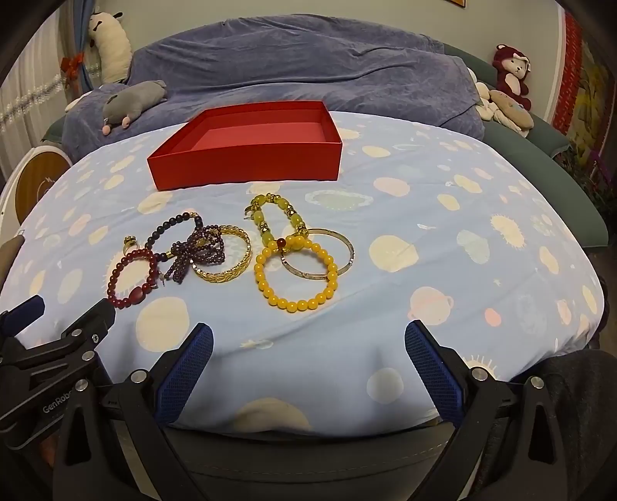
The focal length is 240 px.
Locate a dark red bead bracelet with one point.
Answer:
[115,281]

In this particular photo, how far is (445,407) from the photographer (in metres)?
0.06

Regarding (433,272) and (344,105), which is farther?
(344,105)

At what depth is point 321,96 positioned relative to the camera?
82.1cm

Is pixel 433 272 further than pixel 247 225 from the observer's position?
No

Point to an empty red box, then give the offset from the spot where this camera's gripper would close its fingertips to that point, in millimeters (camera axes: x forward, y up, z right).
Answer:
(246, 164), offset (121, 144, -72)

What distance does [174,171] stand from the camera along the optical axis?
0.807 ft

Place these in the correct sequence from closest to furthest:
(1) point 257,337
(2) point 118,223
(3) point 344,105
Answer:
1. (1) point 257,337
2. (2) point 118,223
3. (3) point 344,105

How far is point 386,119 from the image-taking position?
19.22 inches

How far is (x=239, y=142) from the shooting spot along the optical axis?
356mm

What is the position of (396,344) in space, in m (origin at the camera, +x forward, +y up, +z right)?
(0.147, -0.057, 0.058)

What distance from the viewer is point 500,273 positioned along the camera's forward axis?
18.7cm

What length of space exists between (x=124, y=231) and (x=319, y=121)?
0.39m

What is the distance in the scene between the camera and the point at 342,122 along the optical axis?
0.44 m

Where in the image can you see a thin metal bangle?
(339, 265)

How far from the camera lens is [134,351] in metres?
0.13

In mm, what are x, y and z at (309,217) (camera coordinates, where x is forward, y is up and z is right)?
(230, 41, 0)

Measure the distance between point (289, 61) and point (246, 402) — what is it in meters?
1.43

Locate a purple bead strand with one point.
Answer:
(201,253)

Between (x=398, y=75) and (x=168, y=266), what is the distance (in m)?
1.40

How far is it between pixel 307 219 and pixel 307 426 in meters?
0.18

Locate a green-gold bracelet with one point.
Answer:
[266, 227]

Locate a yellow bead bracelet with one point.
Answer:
[269,292]
